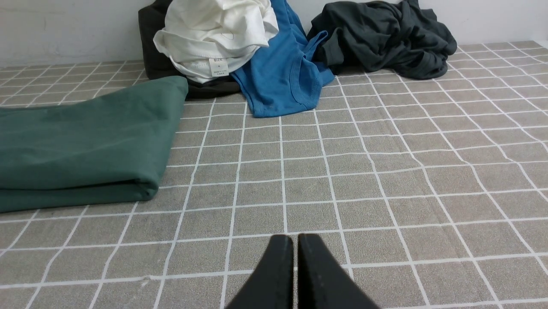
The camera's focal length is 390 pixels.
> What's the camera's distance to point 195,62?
22.6 inches
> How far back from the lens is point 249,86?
22.9 inches
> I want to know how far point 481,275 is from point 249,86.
15.9 inches
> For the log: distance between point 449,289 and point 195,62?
17.8 inches
